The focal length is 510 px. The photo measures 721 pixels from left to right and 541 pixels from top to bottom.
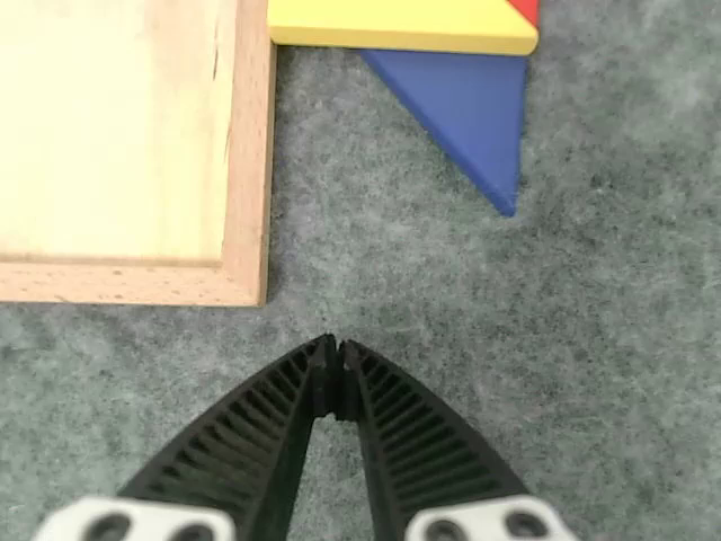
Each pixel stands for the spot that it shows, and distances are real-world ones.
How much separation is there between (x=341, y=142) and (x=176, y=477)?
9.7 cm

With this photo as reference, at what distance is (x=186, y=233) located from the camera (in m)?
0.140

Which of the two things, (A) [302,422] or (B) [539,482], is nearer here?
(A) [302,422]

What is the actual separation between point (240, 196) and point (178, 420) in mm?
62

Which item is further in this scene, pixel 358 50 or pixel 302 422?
pixel 358 50

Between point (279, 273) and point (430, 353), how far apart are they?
0.047 metres

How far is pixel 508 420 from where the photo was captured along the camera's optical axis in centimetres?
13.8

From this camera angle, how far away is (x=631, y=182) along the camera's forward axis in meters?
0.145

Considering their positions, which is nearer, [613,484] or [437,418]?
[437,418]

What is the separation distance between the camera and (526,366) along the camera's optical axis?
0.458ft

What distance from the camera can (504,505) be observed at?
0.076m

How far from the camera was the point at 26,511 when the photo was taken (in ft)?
0.440

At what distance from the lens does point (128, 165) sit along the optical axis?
141 millimetres

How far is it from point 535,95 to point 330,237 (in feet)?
0.234

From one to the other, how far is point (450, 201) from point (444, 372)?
48 millimetres

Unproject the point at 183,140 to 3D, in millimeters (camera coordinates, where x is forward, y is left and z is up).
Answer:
(142, 47, 34)

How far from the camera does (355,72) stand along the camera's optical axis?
149 mm

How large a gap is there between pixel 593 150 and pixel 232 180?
10.1 cm

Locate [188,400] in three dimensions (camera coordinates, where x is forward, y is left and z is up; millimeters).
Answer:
(139, 45, -37)

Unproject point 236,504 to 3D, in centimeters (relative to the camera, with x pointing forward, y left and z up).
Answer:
(7.9, 1.8, -3.7)

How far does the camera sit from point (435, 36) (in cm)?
13.5
